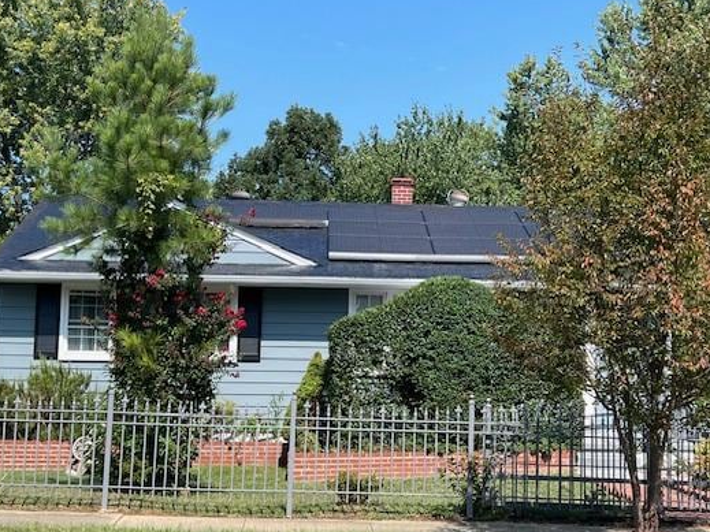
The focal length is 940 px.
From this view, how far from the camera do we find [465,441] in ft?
41.7

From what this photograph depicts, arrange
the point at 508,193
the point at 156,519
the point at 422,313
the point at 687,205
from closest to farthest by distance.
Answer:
the point at 687,205
the point at 156,519
the point at 422,313
the point at 508,193

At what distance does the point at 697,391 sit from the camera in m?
8.38

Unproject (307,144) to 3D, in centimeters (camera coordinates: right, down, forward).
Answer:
(-237, -604, 4642)

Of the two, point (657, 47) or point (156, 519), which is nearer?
point (657, 47)

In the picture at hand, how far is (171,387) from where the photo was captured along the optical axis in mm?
11290

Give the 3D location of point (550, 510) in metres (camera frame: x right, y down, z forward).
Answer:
(2.22, 2.78, 10.68)

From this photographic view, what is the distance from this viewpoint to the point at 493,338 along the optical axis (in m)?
9.34

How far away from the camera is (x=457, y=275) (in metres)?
16.5

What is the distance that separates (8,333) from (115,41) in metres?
17.2

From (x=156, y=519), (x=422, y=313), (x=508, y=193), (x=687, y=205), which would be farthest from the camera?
(x=508, y=193)

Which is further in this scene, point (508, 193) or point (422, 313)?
point (508, 193)

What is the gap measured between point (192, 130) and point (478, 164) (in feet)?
90.1

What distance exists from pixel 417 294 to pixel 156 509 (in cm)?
587

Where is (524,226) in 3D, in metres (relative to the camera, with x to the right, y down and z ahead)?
(3.50, -0.82, 19.31)

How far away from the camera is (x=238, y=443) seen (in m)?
12.3

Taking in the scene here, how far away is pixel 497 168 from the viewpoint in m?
38.3

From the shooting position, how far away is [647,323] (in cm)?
816

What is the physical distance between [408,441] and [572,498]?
3.38 metres

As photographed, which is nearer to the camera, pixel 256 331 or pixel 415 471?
pixel 415 471

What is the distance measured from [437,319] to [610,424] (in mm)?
3511

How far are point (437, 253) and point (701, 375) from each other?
9473 millimetres

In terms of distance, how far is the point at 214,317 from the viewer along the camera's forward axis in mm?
11456
